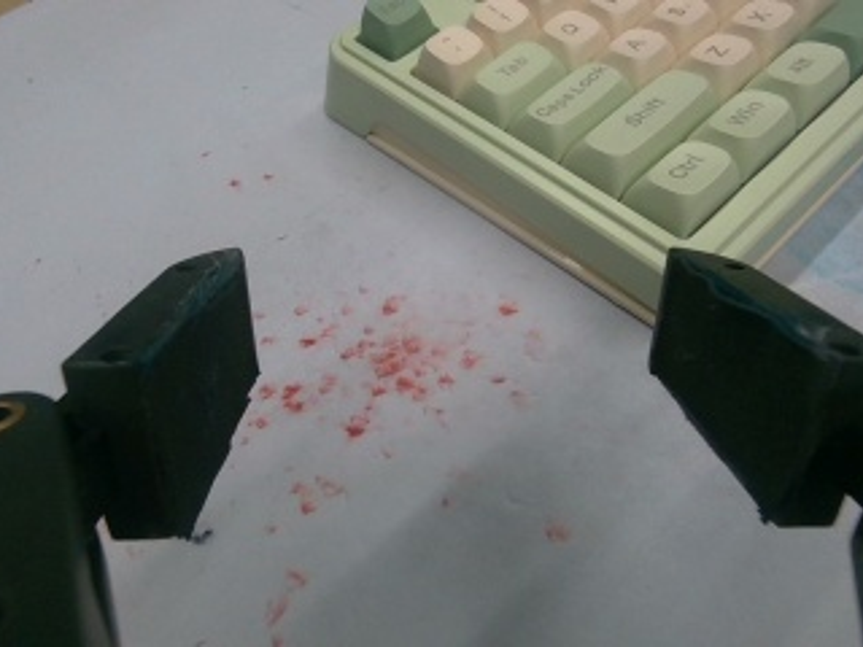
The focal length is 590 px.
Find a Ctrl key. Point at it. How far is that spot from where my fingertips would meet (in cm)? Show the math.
Where the fingertips would meet: at (449, 298), depth ~ 10.8 cm
Ctrl key: at (691, 181), depth ~ 13.1 cm
Ahead = object depth - fingertip depth = 13.1 - 10.8 = 2.3 cm
Right of the fingertips ~ 5.6 cm
Down from the fingertips ~ -2.7 cm
Distance = sqrt(ahead**2 + right**2 + down**2) = sqrt(2.3**2 + 5.6**2 + (-2.7)**2) = 6.6 cm
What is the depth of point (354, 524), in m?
0.131
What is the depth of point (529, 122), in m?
0.151
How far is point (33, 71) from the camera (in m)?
0.275
